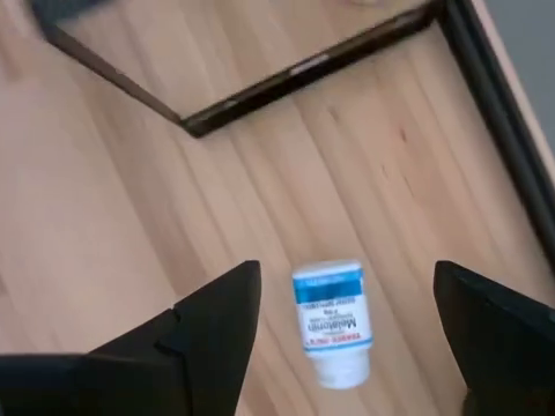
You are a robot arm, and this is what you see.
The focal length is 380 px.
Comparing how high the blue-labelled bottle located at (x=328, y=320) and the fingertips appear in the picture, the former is lower.
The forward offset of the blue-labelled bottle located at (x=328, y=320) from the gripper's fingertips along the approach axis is 0.103 m.
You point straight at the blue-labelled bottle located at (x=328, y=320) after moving 0.003 m left and 0.094 m down.
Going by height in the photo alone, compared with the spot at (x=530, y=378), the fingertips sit higher.
